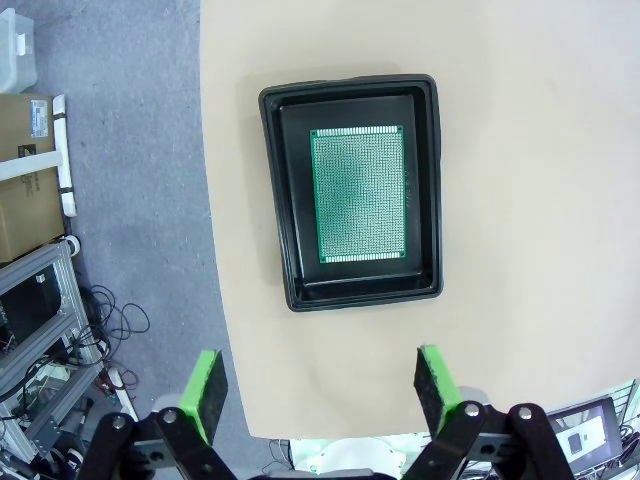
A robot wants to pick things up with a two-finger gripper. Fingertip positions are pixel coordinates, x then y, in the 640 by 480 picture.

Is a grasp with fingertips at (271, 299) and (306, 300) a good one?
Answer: No

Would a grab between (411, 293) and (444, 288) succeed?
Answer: No

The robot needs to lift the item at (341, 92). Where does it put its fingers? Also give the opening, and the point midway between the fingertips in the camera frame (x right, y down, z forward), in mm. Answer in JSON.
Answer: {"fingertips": [[407, 189], [444, 186]], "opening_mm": 34, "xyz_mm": [93, -50, 302]}

